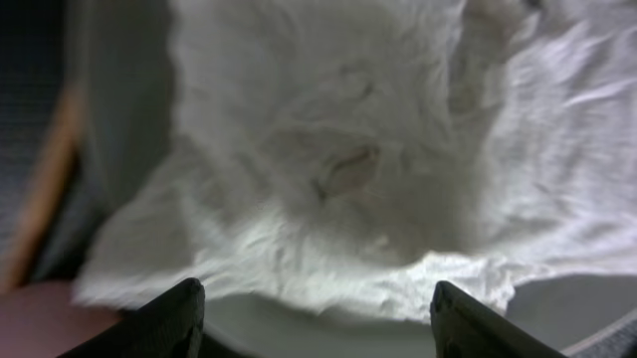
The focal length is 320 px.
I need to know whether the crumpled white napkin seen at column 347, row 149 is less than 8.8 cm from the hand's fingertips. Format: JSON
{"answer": true}
